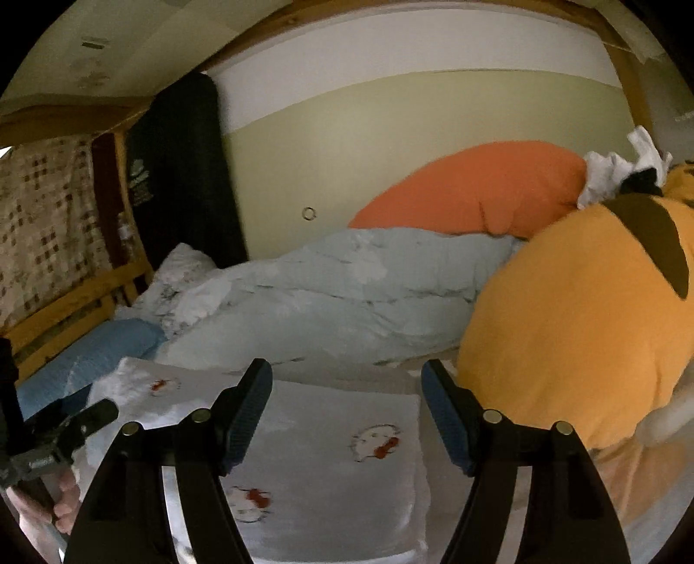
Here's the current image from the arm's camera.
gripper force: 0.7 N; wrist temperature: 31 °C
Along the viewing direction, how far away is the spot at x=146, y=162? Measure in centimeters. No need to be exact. About 67cm
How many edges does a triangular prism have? Nine edges
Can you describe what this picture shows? A gripper with two dark fingers faces a bed piled with a pale quilt, a white cloth printed with cartoon cat faces, and large orange plush or cushion-like objects beside a green and white wall.
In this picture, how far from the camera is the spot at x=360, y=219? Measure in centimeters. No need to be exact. About 57cm
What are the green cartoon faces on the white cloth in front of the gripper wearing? The cartoon faces are white rather than green, and they have red bows.
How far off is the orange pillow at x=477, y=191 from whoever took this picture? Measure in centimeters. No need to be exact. About 45cm
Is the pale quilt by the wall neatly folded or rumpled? The quilt is rumpled and lies in a loose heap.
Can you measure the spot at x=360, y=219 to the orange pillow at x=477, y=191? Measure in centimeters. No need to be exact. About 26cm
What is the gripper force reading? The gripper force is 0.7 N.
